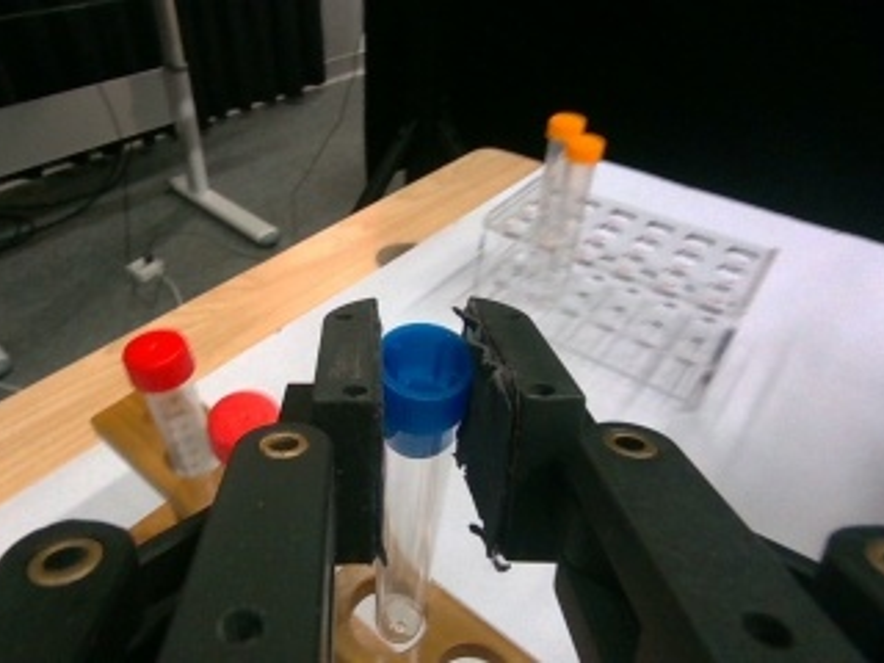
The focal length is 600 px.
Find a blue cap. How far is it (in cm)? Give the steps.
Position in the image: (426, 368)
Endpoints: (426, 324), (426, 454)
Size in pixels = 454 - 324 = 130 px
Actual size ≈ 2.2 cm
Depth = focal length × actual size / size in pixels = 600 × 2.2 / 130 = 10.2 cm
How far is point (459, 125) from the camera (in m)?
1.531
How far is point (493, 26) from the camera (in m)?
1.283
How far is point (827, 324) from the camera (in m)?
0.406
